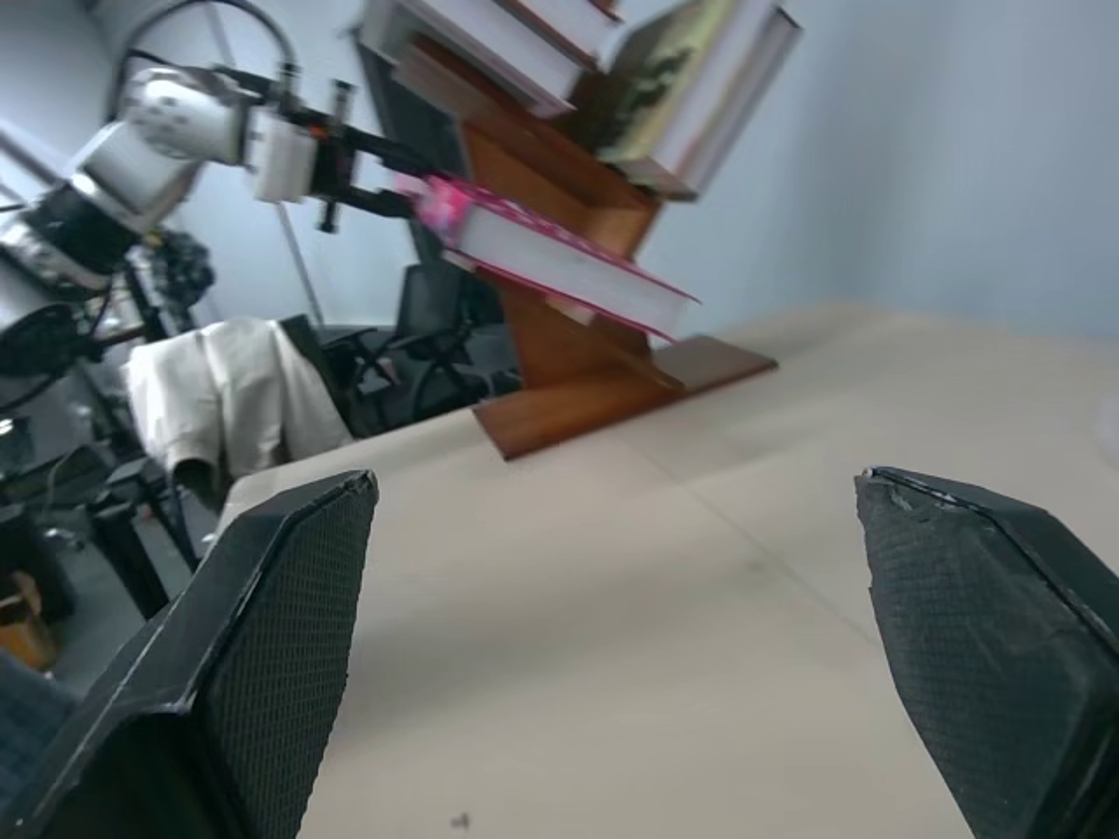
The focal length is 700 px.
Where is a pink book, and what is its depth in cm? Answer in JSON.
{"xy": [486, 231], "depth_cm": 49.4}
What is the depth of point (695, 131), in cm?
54.7
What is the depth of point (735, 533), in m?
0.442
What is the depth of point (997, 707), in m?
0.067
